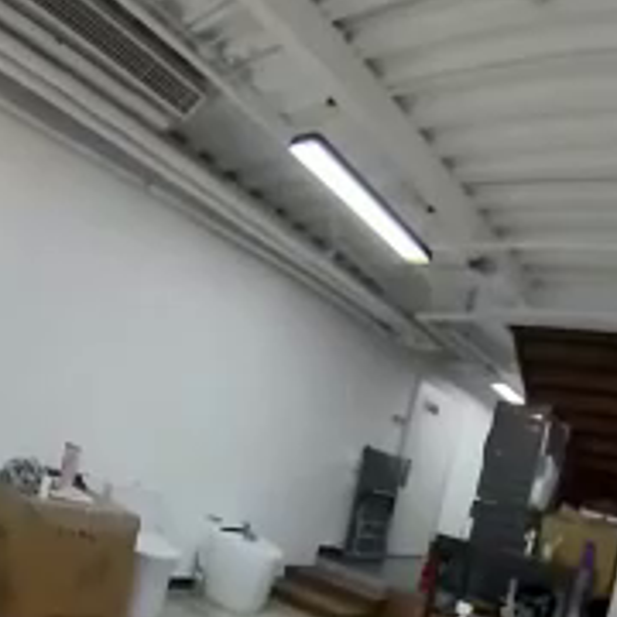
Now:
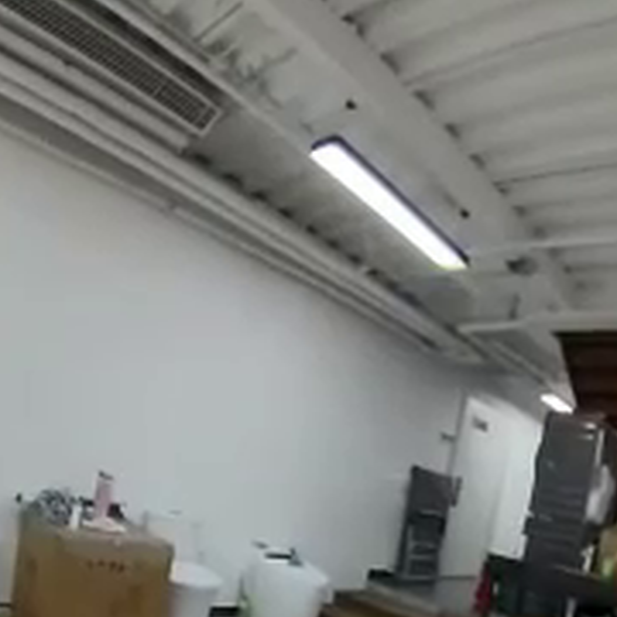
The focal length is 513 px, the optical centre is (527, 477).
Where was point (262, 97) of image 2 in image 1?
[244, 86]
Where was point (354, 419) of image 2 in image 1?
[310, 399]
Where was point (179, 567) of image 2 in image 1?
[144, 538]
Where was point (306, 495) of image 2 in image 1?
[263, 471]
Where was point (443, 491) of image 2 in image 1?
[394, 472]
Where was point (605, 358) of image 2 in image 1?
[553, 352]
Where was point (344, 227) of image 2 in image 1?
[312, 212]
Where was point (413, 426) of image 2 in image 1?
[367, 408]
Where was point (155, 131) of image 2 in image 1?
[137, 110]
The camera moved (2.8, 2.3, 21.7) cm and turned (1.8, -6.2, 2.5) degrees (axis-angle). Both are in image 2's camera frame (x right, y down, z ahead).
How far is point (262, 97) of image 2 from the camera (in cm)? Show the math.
Match in image 1: (244, 86)
Lens distortion: too large to triangulate
Depth by eye ≈ 198.6 cm
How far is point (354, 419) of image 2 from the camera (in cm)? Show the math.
Match in image 1: (310, 399)
Lens distortion: too large to triangulate
Depth by eye ≈ 411.4 cm
